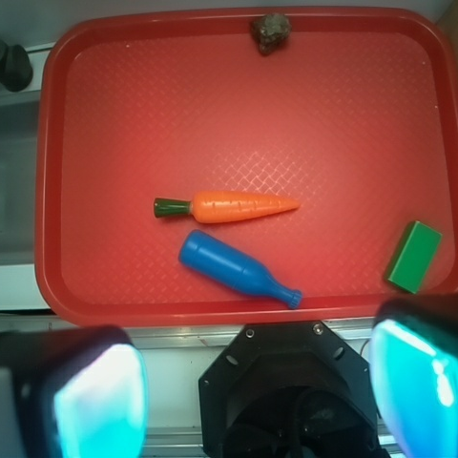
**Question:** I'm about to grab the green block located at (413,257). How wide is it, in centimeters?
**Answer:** roughly 3.4 centimeters

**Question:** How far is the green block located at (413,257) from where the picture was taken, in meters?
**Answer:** roughly 0.288 meters

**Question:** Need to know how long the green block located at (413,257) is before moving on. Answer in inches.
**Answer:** roughly 2.5 inches

